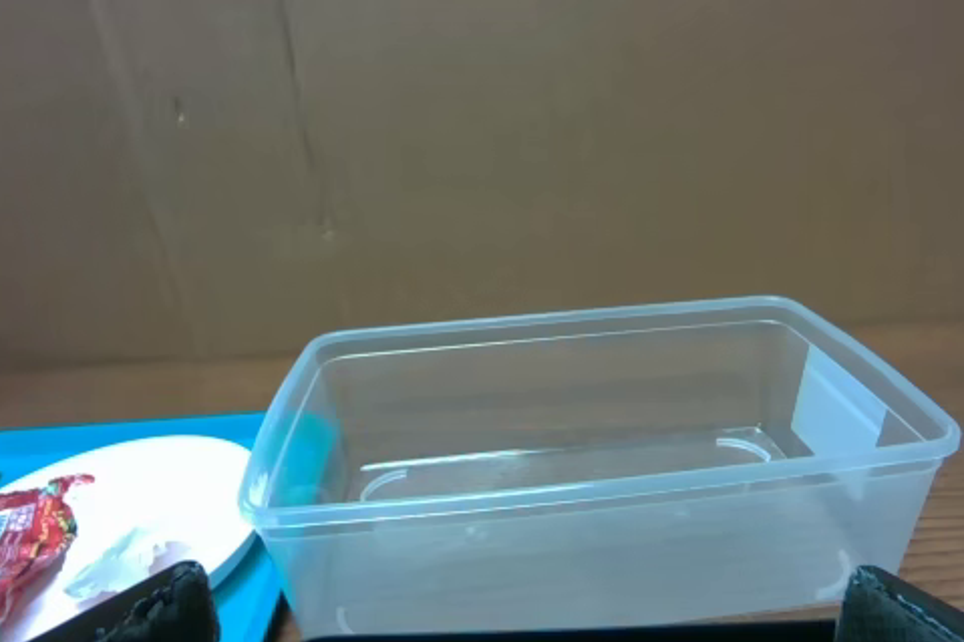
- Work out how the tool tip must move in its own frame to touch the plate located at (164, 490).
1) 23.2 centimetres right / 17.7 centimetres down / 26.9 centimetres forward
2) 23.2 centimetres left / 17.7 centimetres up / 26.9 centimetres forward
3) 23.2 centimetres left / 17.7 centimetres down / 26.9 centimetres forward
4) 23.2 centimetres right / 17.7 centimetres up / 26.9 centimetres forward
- 3)
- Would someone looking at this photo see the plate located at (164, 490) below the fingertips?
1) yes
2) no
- 2)
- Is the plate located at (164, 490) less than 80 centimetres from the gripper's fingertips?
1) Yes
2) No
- 1)
